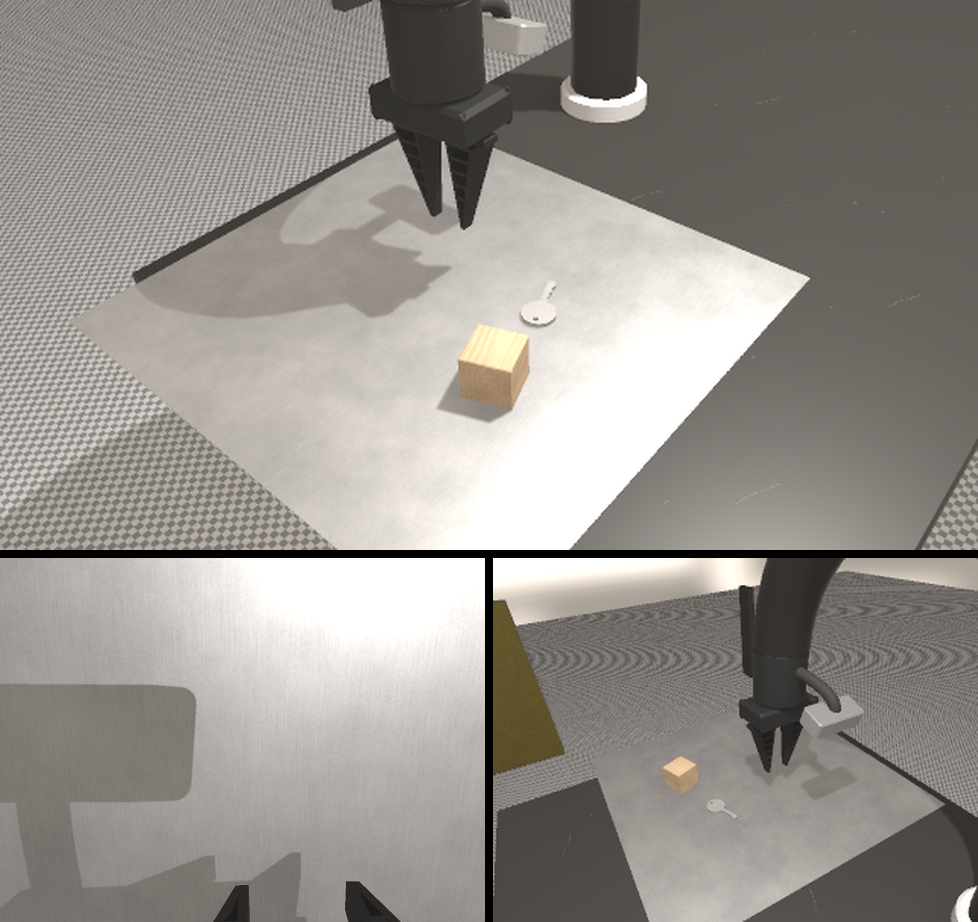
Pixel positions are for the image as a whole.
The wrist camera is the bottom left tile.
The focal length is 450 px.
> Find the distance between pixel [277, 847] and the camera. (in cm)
16.7 centimeters.
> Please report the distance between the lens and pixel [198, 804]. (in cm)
16.2 centimeters.
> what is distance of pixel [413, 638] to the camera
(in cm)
14.5 centimeters.
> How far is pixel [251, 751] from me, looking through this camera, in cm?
15.6 centimeters.
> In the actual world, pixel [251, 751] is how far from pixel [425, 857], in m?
0.080 meters.
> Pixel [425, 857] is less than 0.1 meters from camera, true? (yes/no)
No.
